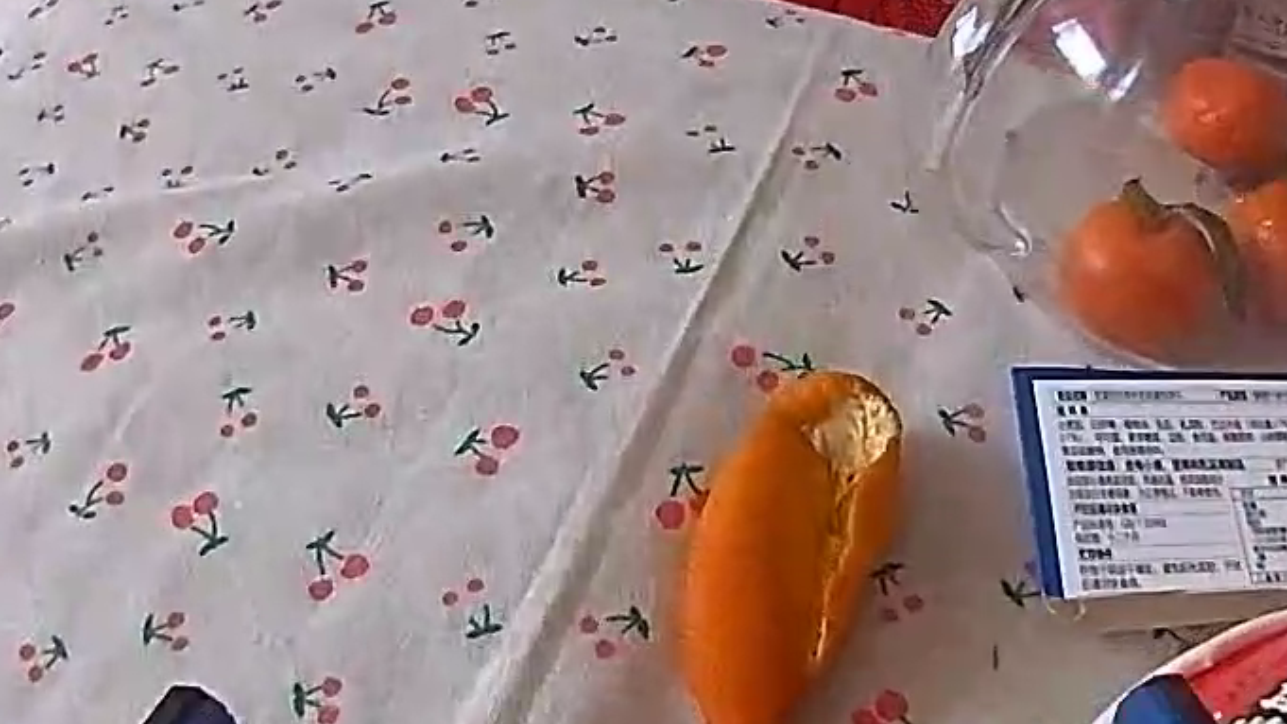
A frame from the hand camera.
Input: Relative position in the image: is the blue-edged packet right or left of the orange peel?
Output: right
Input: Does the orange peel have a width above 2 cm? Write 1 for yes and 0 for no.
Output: 1
